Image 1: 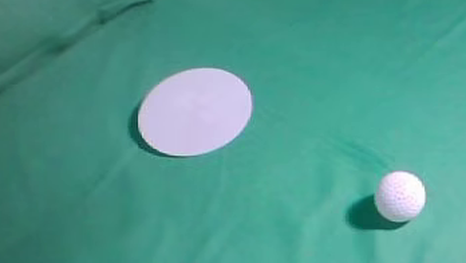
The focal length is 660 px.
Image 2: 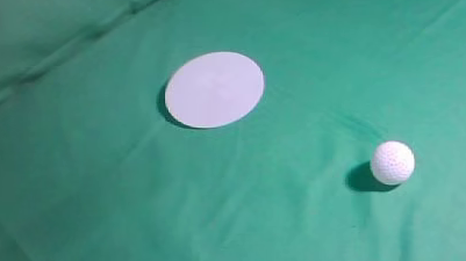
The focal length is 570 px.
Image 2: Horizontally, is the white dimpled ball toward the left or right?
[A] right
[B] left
A
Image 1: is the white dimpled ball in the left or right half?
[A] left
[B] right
B
